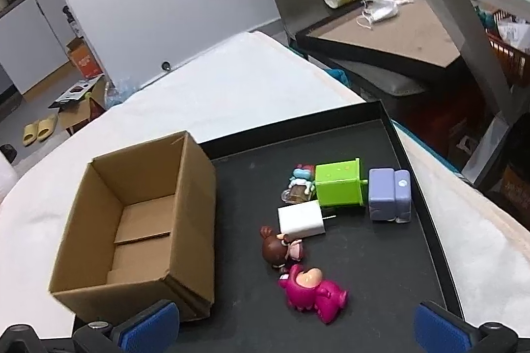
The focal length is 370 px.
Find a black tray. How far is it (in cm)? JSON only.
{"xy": [256, 350], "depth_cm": 34.1}
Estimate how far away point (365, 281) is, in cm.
36.0
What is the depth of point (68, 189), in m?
0.586
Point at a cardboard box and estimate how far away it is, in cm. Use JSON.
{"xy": [136, 246], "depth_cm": 44.1}
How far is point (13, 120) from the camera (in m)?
2.087
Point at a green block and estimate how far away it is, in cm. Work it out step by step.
Location: (338, 186)
Opposite edges: (316, 188), (362, 181)
Apparent span = sqrt((362 - 316)**2 + (188 - 181)**2) = 47 px
Real span ~ 5.0 cm
Distance from the camera = focal length * real span / apparent span = 370 * 5.0 / 47 = 39.4 cm
